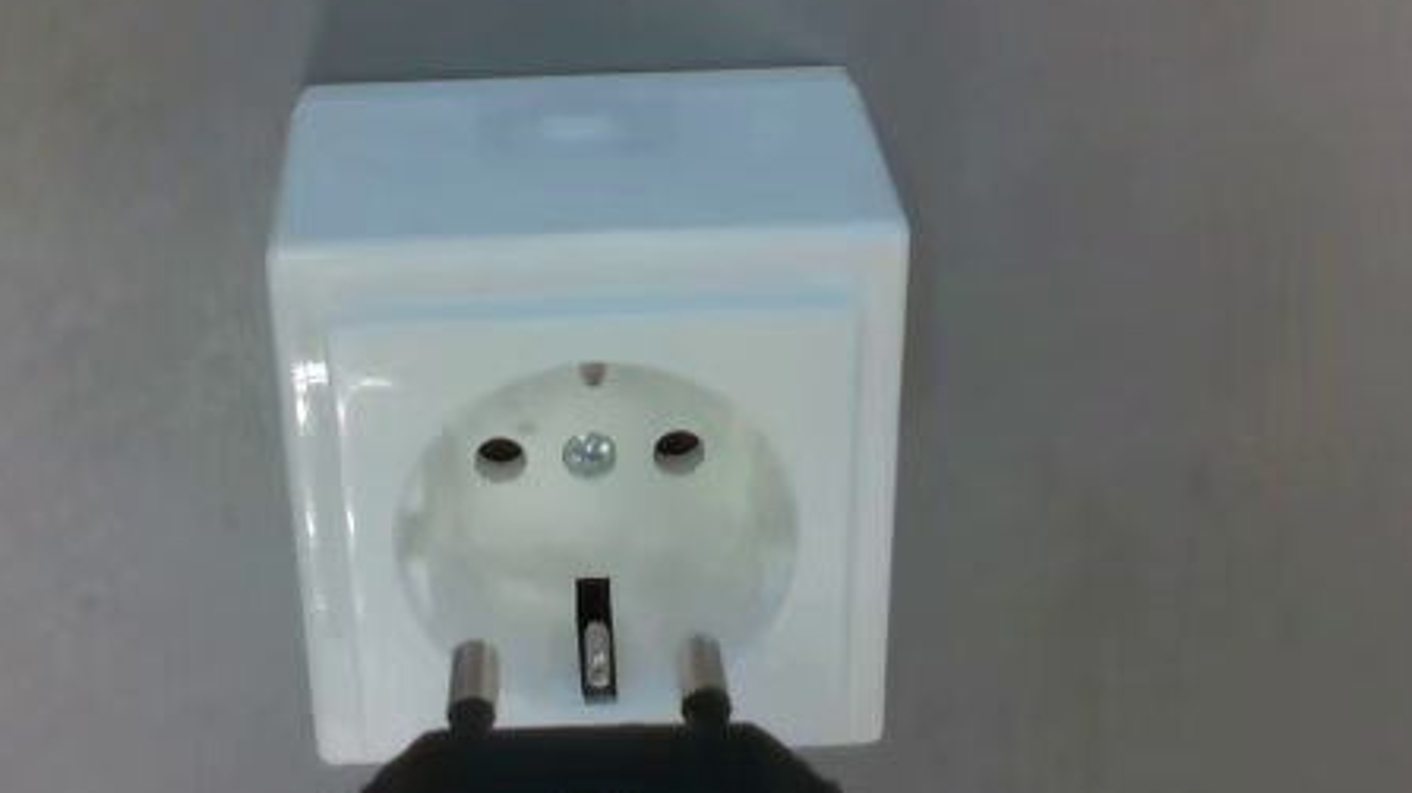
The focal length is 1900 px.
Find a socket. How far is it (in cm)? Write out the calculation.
Location: (589, 308)
Edge pixels: (285, 426), (894, 402)
Apparent span = sqrt((894 - 285)**2 + (426 - 402)**2) = 609 px
Physical span ~ 5.9 cm
Distance from the camera = focal length * physical span / apparent span = 1900 * 5.9 / 609 = 18.4 cm
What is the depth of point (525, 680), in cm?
20.0
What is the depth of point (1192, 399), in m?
0.240
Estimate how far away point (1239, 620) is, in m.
0.255
